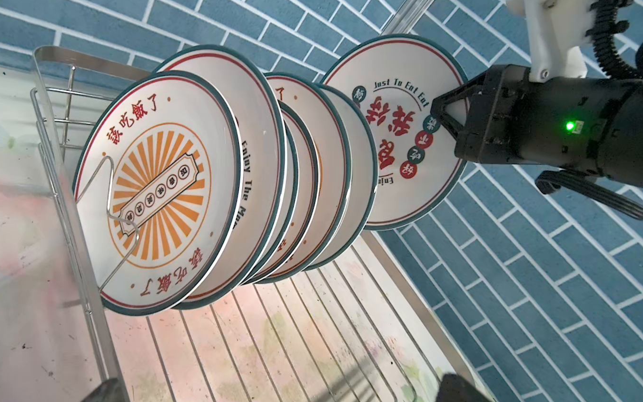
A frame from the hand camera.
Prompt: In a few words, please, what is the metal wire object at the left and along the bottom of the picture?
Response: A wire dish rack

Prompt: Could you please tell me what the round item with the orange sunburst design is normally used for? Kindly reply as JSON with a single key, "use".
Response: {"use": "serving food"}

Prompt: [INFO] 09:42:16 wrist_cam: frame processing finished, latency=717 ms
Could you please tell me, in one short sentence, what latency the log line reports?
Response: The reported latency is 717 ms.

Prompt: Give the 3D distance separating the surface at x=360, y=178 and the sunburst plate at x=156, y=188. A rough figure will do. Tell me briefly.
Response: Somewhere around 19 centimetres.

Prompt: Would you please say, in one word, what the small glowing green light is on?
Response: Robot

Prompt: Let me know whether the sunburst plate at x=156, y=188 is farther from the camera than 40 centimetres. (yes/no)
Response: No

